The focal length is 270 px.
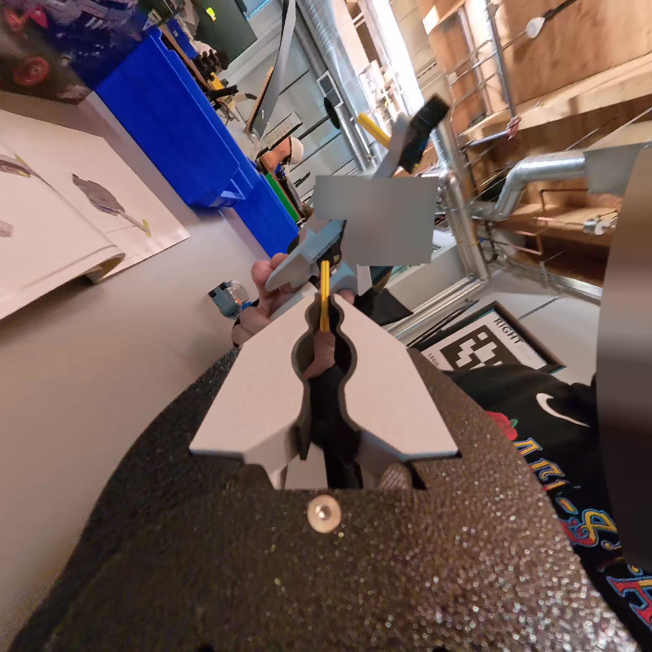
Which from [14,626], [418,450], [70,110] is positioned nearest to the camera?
[418,450]

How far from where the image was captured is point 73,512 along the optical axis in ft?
0.370

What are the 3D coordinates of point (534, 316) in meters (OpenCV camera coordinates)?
(2.432, -0.109, 3.189)

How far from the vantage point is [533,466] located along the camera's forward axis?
304mm

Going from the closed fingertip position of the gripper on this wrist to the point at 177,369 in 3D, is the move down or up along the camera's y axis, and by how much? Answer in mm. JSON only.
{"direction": "down", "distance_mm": 48}

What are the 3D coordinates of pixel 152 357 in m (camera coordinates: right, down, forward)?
(-0.123, 0.023, 0.194)

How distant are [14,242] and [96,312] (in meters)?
0.062

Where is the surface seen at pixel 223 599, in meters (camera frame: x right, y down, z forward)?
(-0.015, 0.040, 0.041)

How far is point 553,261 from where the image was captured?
3327 mm

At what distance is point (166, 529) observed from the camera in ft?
0.157

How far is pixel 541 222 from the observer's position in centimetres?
287.4

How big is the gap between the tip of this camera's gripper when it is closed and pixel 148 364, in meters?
0.133

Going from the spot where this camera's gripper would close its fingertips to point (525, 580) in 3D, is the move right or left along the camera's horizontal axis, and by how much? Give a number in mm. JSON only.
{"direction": "right", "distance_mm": 31}

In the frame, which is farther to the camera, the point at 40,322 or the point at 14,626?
the point at 40,322

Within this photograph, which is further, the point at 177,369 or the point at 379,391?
the point at 177,369

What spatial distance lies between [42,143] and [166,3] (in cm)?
17.9

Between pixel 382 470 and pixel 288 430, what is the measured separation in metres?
0.026

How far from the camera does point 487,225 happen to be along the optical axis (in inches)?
153.04

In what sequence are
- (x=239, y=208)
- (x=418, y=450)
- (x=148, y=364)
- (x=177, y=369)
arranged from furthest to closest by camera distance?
(x=239, y=208) → (x=177, y=369) → (x=148, y=364) → (x=418, y=450)

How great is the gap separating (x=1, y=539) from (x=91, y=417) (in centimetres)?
5.3

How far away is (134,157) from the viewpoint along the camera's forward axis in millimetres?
349

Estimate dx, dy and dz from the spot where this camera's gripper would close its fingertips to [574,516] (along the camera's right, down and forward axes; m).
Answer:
(0.237, 0.196, 0.109)

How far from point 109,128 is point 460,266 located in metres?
4.652

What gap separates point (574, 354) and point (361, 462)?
3482 mm

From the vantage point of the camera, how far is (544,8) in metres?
2.313

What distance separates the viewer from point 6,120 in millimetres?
195

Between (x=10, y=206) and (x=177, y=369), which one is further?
(x=177, y=369)
